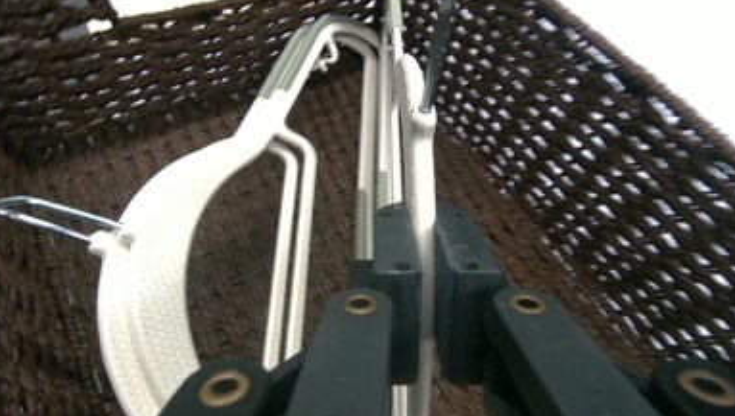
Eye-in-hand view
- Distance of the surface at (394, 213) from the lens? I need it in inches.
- 4.2 inches
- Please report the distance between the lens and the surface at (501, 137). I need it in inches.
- 10.0 inches
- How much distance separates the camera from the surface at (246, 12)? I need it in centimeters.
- 25.5 centimeters
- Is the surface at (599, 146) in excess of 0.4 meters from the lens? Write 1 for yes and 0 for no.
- 0
